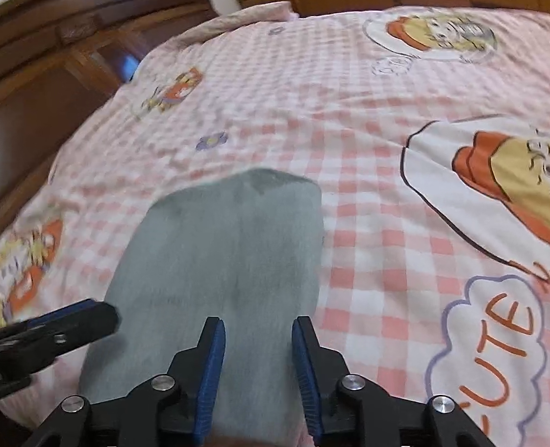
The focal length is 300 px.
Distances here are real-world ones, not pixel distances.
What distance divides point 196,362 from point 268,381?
0.059 metres

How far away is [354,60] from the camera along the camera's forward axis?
0.572 m

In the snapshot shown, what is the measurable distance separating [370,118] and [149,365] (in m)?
0.362

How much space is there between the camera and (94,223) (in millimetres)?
348

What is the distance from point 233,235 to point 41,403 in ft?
0.776

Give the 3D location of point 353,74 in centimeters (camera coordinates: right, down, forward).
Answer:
(15.1, -28.5, 51.3)

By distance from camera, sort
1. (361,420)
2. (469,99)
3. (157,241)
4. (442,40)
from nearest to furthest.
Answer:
(361,420) < (157,241) < (469,99) < (442,40)

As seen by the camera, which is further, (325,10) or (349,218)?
(325,10)

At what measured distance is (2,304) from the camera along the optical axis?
277 millimetres

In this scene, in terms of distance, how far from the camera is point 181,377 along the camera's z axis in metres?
0.079

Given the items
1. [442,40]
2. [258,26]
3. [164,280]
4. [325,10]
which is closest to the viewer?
[164,280]

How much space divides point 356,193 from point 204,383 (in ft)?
0.717

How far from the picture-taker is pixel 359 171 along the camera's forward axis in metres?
0.286

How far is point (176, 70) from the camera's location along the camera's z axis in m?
0.803

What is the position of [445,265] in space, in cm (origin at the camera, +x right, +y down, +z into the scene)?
(11.6, 2.6, 18.0)

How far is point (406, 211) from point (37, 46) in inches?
42.39

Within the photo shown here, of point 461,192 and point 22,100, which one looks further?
point 22,100

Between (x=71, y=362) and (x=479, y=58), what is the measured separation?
0.839 meters

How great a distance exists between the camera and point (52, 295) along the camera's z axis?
26.4 cm

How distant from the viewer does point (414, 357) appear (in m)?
0.142

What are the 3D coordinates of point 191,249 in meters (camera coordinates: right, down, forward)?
(-0.058, 0.018, 0.206)

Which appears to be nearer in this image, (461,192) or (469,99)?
(461,192)

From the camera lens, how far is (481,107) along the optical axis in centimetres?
32.1
